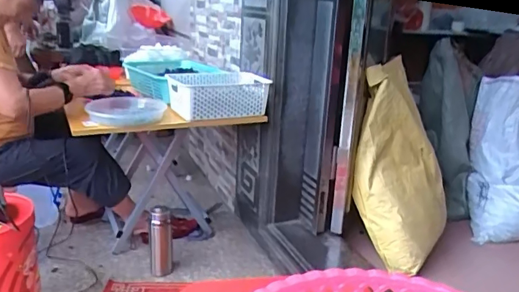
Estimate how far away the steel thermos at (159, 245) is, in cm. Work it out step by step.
Edge pixels: (159, 205), (162, 276)
True span parallel to the image plane: about 22.9 cm
Span in the image = sqrt((162 - 159)^2 + (276 - 205)^2) = 71 px
Focal length: about 470 px
Distance from the camera = focal length * true span / span in the image = 470 * 22.9 / 71 = 151.6 cm
